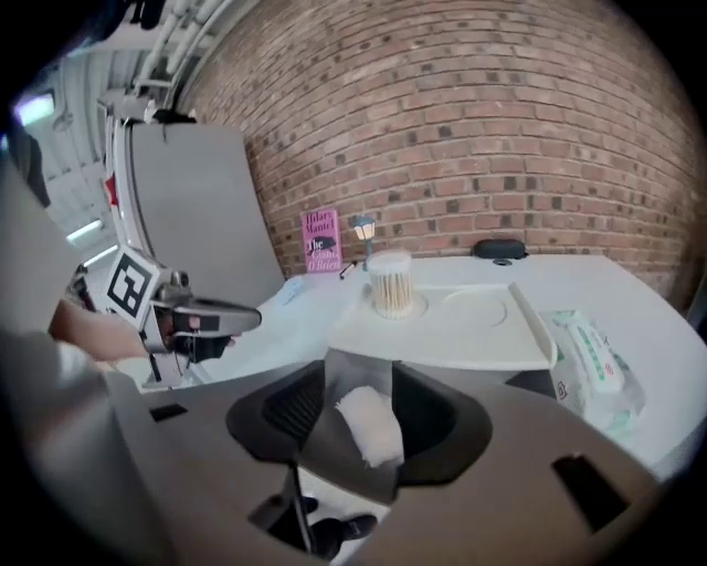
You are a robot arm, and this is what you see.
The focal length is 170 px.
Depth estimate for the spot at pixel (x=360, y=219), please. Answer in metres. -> 0.511 m
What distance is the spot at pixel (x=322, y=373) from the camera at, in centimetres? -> 9.3 cm
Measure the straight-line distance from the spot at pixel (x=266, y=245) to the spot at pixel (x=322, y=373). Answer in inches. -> 31.9 in
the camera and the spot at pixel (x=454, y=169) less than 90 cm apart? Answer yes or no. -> Yes
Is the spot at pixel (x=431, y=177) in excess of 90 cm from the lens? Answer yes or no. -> No
